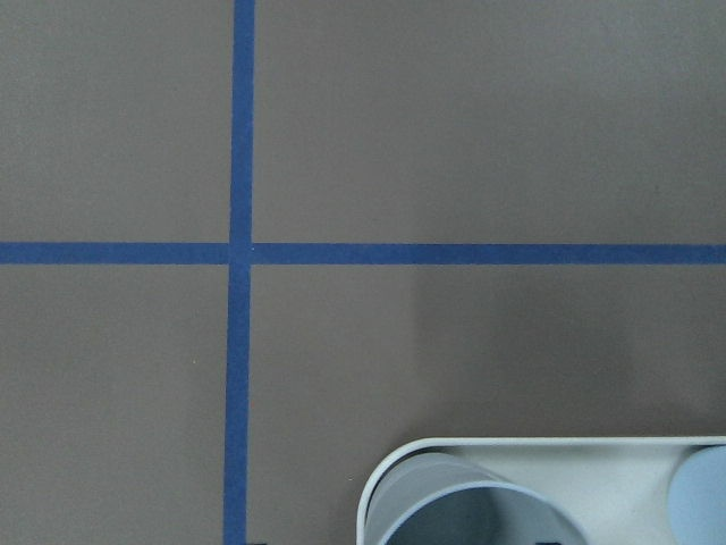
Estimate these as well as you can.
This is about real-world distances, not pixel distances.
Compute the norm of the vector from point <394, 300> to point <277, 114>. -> about 10.5 centimeters
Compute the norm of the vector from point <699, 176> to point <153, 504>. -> about 30.3 centimeters
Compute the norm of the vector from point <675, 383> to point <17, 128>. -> about 33.2 centimeters
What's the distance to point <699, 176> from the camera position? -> about 26.6 centimeters
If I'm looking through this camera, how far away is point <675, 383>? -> about 25.4 centimeters
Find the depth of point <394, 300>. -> about 24.7 centimeters
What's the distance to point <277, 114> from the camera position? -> about 25.2 centimeters
